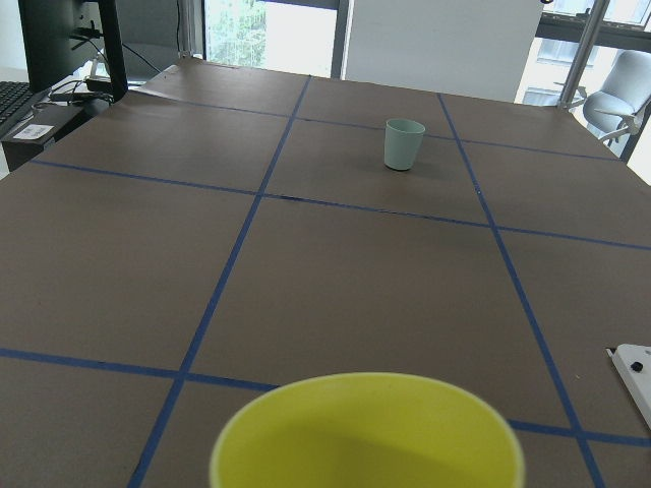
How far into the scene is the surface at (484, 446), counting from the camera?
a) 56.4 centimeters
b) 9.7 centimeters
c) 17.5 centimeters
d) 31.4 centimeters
c)
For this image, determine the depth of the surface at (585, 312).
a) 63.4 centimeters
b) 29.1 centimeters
a)
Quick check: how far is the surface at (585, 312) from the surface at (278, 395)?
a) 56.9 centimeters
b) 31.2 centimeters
a)
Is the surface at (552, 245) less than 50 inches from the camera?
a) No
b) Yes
b)
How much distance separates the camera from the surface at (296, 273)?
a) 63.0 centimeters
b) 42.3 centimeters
a)
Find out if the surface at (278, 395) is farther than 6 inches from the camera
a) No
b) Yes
b)
